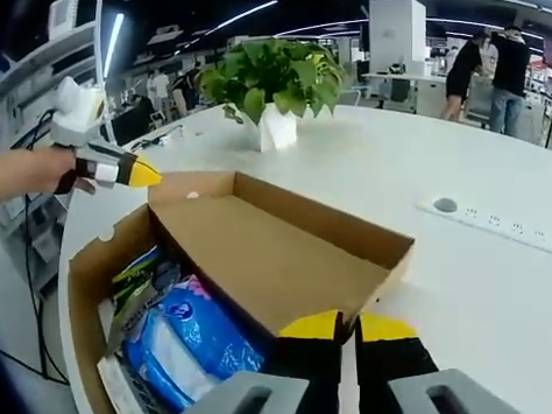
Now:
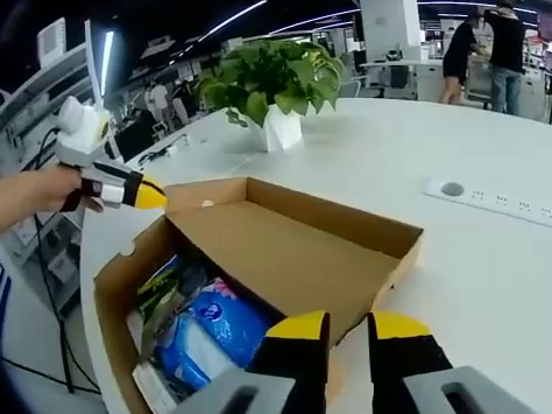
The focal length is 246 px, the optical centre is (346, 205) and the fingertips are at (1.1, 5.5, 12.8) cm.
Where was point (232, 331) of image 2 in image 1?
[201, 334]
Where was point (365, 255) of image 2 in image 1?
[352, 263]
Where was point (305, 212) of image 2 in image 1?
[294, 213]
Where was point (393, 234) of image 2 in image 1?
[383, 243]
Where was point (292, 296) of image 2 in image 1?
[272, 299]
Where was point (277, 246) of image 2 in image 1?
[259, 247]
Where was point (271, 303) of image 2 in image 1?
[245, 308]
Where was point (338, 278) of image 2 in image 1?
[320, 285]
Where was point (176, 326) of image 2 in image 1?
[144, 321]
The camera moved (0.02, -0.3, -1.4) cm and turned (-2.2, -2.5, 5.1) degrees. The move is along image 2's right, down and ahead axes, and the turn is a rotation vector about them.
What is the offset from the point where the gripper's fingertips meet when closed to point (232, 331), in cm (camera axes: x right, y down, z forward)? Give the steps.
Match in image 1: (201, 334)
Lens distortion: too large to triangulate
Depth: about 15.2 cm
Right of the camera: about -8.6 cm
Down from the camera: about 9.5 cm
From the fingertips = (right, down, depth) - fingertips = (-8.6, 9.5, 15.2) - (1.1, 5.5, 12.8) = (-9.7, 4.0, 2.4) cm
Would closing now pinch that exact spot? no
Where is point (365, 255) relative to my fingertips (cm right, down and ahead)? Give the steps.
Match in image 1: (352, 263)
Lens distortion: small
With the camera's turn undone = (352, 263) rotated by (2.2, 2.5, -5.1) degrees = (367, 252)
Shift in y = 252 - 255 = -3 px, too small to triangulate
Depth: about 26.8 cm
Right of the camera: about 2.0 cm
Down from the camera: about 5.6 cm
From the fingertips = (right, down, depth) - fingertips = (2.0, 5.6, 26.8) - (1.1, 5.5, 12.8) = (0.9, 0.1, 14.0) cm
Would closing now pinch that exact spot? no
